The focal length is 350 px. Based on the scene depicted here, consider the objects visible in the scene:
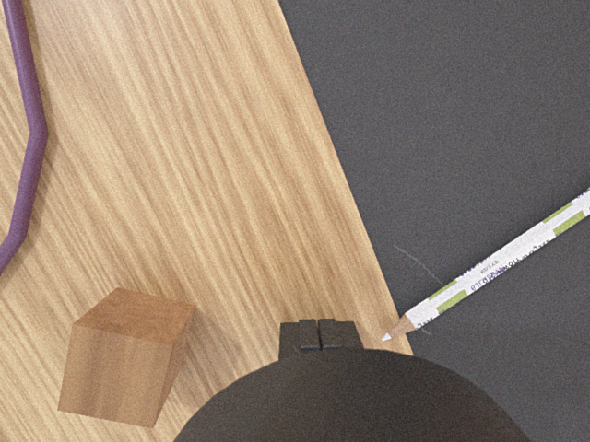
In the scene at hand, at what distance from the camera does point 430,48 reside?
12.8cm

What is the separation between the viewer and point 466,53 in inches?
5.06

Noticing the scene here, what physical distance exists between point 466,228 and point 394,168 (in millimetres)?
39

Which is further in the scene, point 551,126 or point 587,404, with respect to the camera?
point 587,404

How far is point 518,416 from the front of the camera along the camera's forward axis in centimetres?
15.8

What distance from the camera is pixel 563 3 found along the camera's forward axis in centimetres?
12.7

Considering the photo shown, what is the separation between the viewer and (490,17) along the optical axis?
12.7cm

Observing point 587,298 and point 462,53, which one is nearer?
point 462,53

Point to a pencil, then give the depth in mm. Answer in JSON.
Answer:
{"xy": [493, 265], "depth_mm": 135}

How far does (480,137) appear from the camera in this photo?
134 millimetres

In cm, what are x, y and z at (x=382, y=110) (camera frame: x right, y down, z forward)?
(3.2, -4.1, 13.1)

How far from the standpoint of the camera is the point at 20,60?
11.5 centimetres

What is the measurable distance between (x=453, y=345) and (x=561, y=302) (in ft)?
0.16

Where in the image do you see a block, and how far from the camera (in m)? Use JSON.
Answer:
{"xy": [124, 357], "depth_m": 0.109}

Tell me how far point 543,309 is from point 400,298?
0.06m

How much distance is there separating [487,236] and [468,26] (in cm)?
8.0

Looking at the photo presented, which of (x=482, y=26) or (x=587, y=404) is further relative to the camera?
(x=587, y=404)

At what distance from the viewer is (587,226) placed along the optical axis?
0.14 meters

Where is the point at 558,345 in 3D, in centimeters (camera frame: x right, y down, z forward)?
(11.5, 5.4, 15.3)
